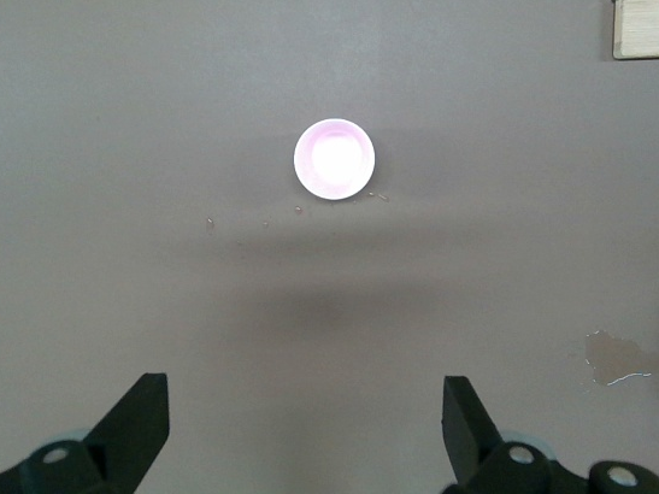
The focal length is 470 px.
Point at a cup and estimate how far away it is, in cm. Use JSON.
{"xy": [334, 159], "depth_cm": 51.6}
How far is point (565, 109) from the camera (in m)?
0.513
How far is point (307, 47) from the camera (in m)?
0.505
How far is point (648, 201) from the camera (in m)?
0.530
